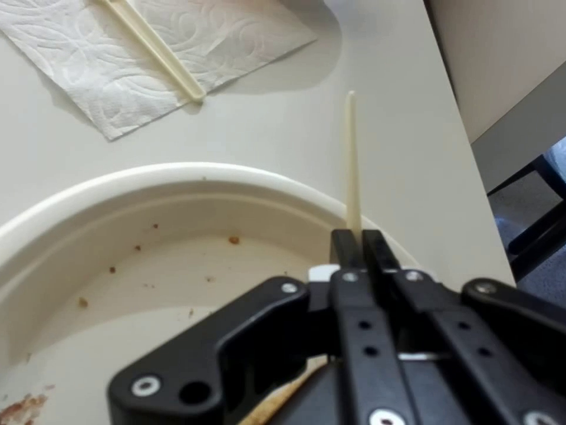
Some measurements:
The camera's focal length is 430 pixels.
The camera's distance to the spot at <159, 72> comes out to 239 millimetres.
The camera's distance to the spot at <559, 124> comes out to 776 millimetres.
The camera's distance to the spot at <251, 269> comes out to 194 millimetres.
